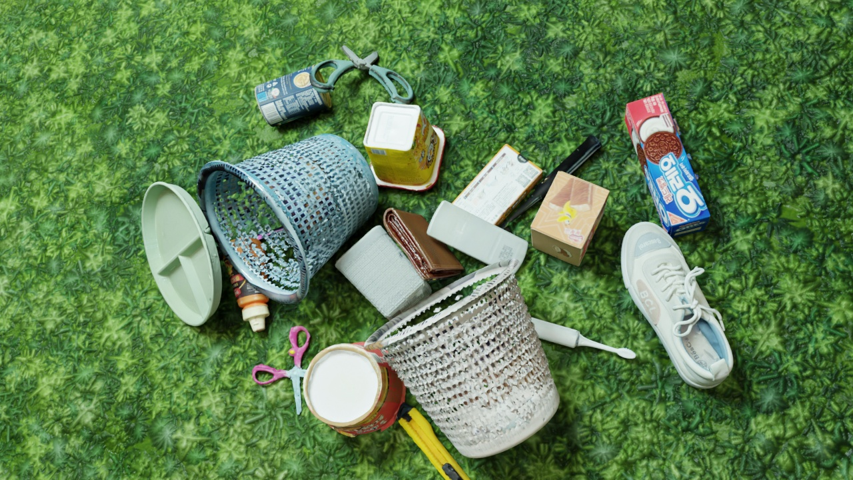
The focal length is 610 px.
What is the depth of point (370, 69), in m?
1.010
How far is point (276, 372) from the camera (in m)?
0.928
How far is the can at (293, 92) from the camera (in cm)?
104.8
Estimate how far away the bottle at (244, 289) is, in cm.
96.9
